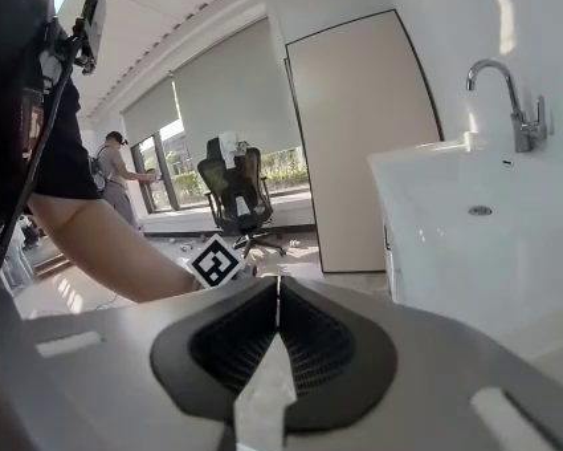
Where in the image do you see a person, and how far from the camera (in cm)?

<115, 169>, 188 cm

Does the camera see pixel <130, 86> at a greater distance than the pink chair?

I'd need a view that shows the pink chair, and this one doesn't.

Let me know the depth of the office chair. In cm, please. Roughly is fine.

165 cm

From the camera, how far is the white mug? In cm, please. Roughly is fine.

I don't see a white mug.

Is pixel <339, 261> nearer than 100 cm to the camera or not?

no

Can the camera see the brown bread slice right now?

no

